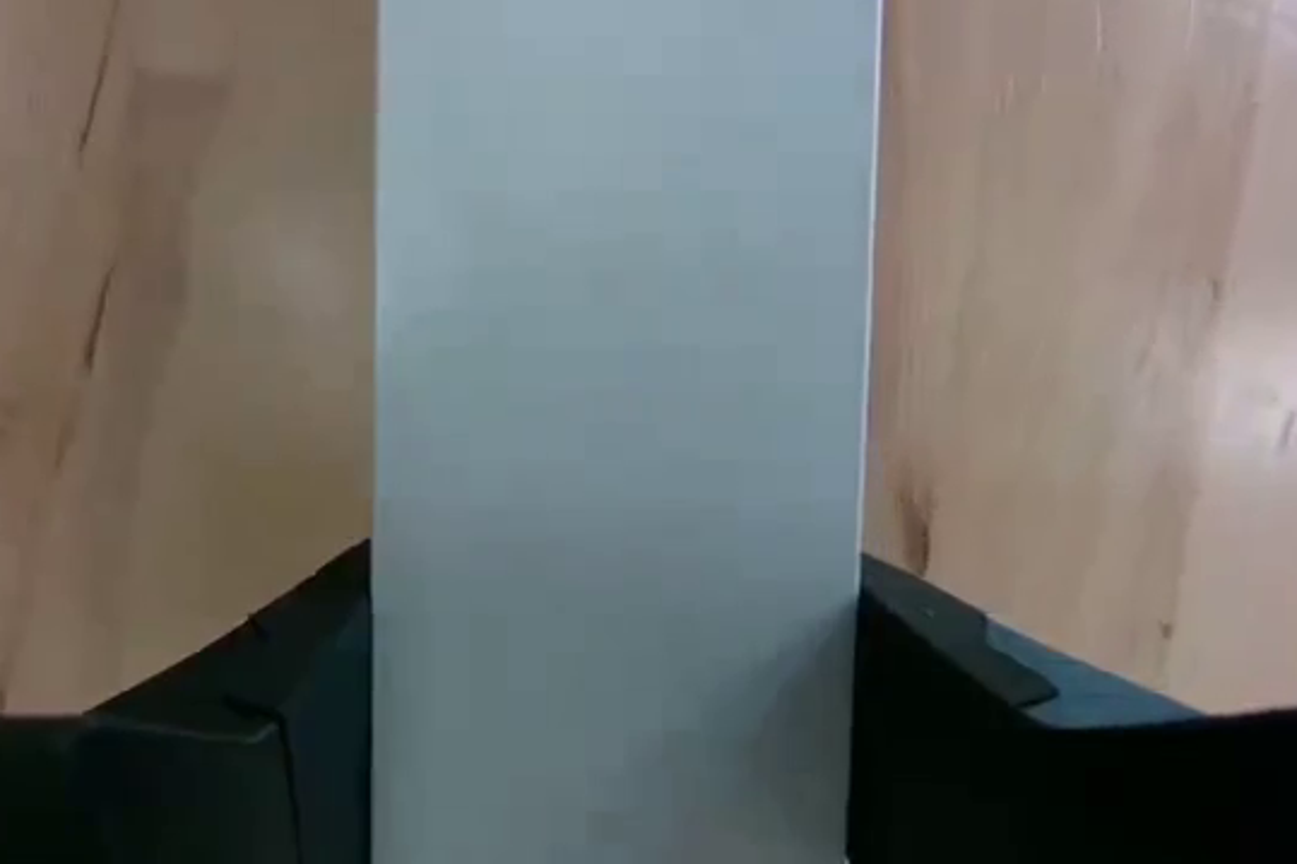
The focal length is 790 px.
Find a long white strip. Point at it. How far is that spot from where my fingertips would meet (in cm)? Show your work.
Where the fingertips would meet: at (615, 567), depth ≈ 10.9 cm
Long white strip: at (624, 205), depth ≈ 7.6 cm
Forward = object depth − fingertip depth = 7.6 − 10.9 = -3.3 cm
Right of the fingertips ≈ -0.2 cm
Down from the fingertips ≈ -4.1 cm
Straight-line distance = √(forward² + right² + down²) = √((-3.3)² + (-0.2)² + (-4.1)²) = 5.3 cm
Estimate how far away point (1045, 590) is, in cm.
12.6
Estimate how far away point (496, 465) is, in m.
0.077
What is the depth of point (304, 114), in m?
0.119
